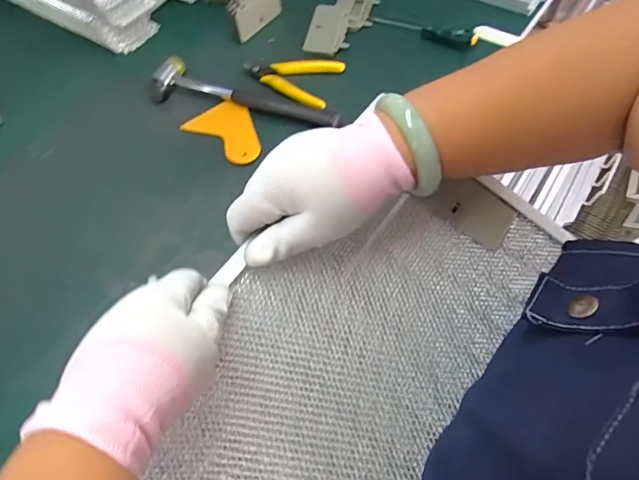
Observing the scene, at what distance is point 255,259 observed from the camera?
0.991ft

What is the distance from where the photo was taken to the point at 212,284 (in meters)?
0.297

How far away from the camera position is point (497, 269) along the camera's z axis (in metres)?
0.353

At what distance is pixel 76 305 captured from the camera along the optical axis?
54.7cm

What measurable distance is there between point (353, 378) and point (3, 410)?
390mm

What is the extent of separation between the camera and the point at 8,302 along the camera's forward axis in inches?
20.27

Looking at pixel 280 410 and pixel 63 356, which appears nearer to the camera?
pixel 280 410

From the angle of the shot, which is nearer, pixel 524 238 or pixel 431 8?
pixel 524 238

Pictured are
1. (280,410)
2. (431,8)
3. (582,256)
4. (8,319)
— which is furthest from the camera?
(431,8)

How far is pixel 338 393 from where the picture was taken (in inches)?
13.72

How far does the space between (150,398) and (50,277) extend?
41.9cm

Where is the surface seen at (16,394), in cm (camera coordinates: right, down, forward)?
(-33.3, 17.0, 48.5)

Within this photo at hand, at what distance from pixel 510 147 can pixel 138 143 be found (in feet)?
1.449

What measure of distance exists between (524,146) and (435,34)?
0.344m

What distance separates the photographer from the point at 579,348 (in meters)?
0.210

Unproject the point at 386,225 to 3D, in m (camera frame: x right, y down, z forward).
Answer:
(0.054, -0.012, 0.360)

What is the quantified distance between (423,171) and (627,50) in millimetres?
138

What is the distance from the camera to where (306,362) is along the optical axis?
35.1 cm

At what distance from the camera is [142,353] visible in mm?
216

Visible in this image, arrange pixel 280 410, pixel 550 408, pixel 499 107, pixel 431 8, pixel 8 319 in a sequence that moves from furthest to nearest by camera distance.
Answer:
pixel 431 8 > pixel 8 319 > pixel 280 410 > pixel 499 107 > pixel 550 408

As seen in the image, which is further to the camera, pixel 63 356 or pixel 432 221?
pixel 63 356

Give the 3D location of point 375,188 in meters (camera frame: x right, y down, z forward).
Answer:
(0.036, -0.033, 0.285)

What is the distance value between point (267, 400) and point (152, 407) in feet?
0.453
